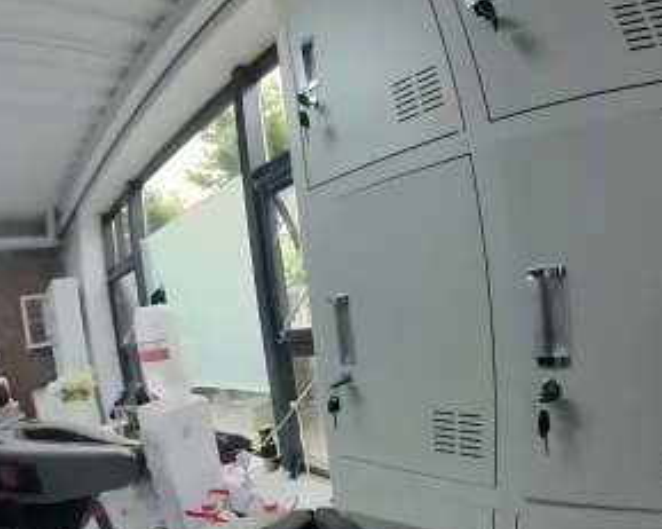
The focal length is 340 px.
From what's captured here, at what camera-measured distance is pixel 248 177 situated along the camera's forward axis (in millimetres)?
1787

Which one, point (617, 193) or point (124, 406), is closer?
point (617, 193)

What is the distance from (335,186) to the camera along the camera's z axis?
54.7cm

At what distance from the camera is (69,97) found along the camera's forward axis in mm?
2096

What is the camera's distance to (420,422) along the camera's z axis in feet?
1.437

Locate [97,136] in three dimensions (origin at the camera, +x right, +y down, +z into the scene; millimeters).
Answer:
(-1833, -1105, 2466)

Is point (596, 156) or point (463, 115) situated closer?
point (596, 156)

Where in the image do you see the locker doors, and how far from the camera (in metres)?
(587,321), 0.319 metres

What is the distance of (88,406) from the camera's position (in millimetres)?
1201

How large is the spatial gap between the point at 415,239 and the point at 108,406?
4007mm

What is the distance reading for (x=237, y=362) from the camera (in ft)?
6.575

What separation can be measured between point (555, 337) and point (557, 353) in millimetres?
18

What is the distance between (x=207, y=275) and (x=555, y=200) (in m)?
2.125

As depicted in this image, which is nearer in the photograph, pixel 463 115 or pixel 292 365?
pixel 463 115

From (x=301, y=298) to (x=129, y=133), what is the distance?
5.906ft

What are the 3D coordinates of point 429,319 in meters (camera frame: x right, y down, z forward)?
(0.129, 0.069, 0.440)

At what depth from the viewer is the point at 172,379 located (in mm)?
1532

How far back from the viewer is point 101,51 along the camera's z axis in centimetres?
182.3
